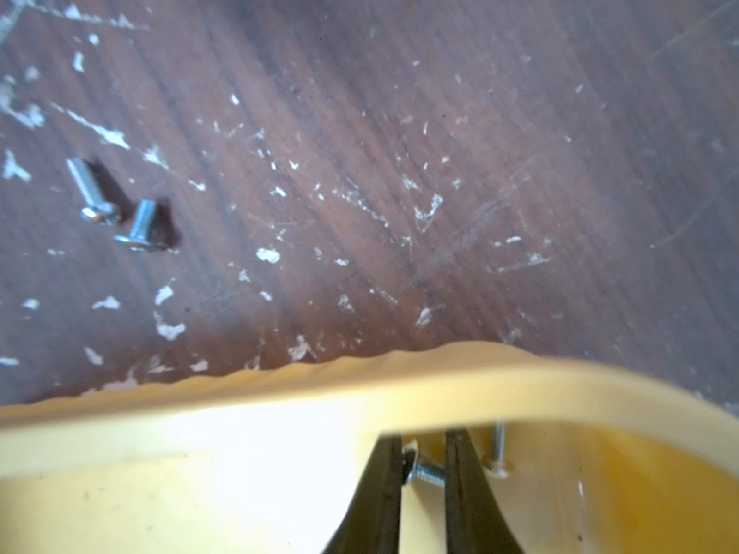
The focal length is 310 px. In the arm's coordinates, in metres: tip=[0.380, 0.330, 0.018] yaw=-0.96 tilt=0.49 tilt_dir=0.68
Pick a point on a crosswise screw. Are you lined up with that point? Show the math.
Crosswise screw: at (425, 471)
Where the gripper would land: (418, 441)
Gap right in the picture ≈ 0.002 m
Gap up in the picture ≈ -0.008 m
Picture right, in the arm's axes = (cos(yaw), sin(yaw)) = (cos(-0.96), sin(-0.96)) = (0.574, -0.819)
Picture up, in the arm's axes = (-sin(yaw), cos(yaw)) = (0.819, 0.574)
Move = gap right × picture right + gap up × picture up = 0.002 × (0.574, -0.819) + (-0.008) × (0.819, 0.574) = (-0.005, -0.006) m
Target = tip + move = (0.380, 0.330) + (-0.005, -0.006) = (0.375, 0.324) m
Distance to move = √((-0.005)² + (-0.006)²) = 0.008 m
Lined up (within 0.02 m)? 0.008 < 0.02, so yes
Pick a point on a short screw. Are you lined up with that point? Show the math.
Short screw: at (142, 230)
Where the gripper would land: (418, 441)
Gap right in the picture ≈ -0.087 m
Gap up in the picture ≈ 0.062 m
Picture right, in the arm's axes = (cos(yaw), sin(yaw)) = (cos(-0.96), sin(-0.96)) = (0.574, -0.819)
Picture up, in the arm's axes = (-sin(yaw), cos(yaw)) = (0.819, 0.574)
Move = gap right × picture right + gap up × picture up = -0.087 × (0.574, -0.819) + 0.062 × (0.819, 0.574) = (0.001, 0.107) m
Target = tip + move = (0.380, 0.330) + (0.001, 0.107) = (0.381, 0.437) m
Distance to move = √(0.001² + 0.107²) = 0.107 m
Lined up (within 0.02 m)? 0.107 ≥ 0.02, so no
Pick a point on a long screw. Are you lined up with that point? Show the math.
Long screw: at (90, 190)
Where the gripper would land: (418, 441)
Gap right in the picture ≈ -0.106 m
Gap up in the picture ≈ 0.075 m
Picture right, in the arm's axes = (cos(yaw), sin(yaw)) = (cos(-0.96), sin(-0.96)) = (0.574, -0.819)
Picture up, in the arm's axes = (-sin(yaw), cos(yaw)) = (0.819, 0.574)
Move = gap right × picture right + gap up × picture up = -0.106 × (0.574, -0.819) + 0.075 × (0.819, 0.574) = (0.001, 0.130) m
Target = tip + move = (0.380, 0.330) + (0.001, 0.130) = (0.381, 0.460) m
Distance to move = √(0.001² + 0.130²) = 0.130 m
Lined up (within 0.02 m)? 0.130 ≥ 0.02, so no
